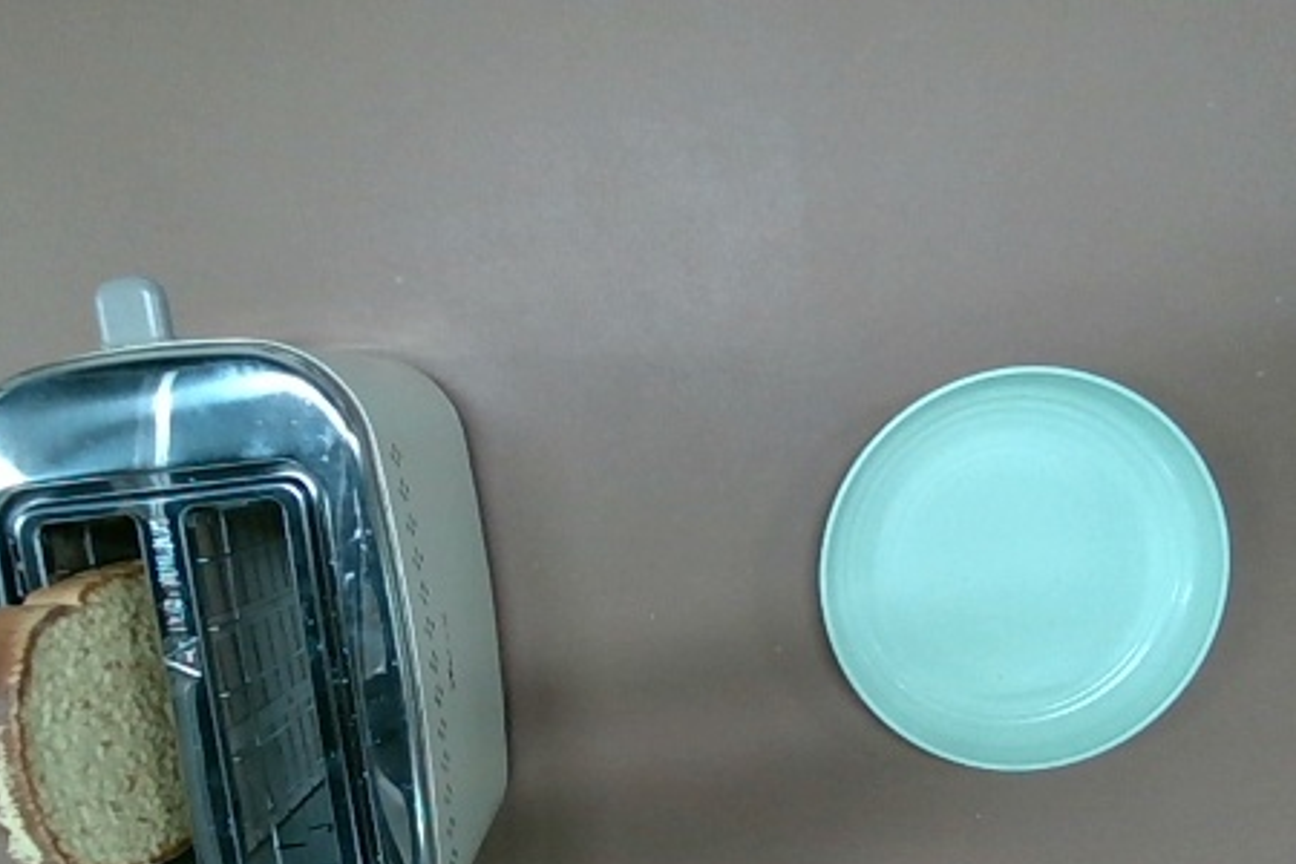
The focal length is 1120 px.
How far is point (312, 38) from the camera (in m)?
0.532
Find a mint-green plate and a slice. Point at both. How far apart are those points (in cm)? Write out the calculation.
Mint-green plate: at (1029, 537), depth ≈ 55.6 cm
Slice: at (73, 738), depth ≈ 36.8 cm
Gap in the image plane ≈ 38.5 cm
Depth gap = 55.6 - 36.8 = 18.8 cm
Straight-line distance = √(gap in the image plane² + depth gap²) = √(38.5² + 18.8²) = 42.8 cm
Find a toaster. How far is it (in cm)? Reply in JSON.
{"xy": [286, 485], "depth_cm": 38.0}
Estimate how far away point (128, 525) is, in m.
0.417
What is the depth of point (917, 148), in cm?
53.4
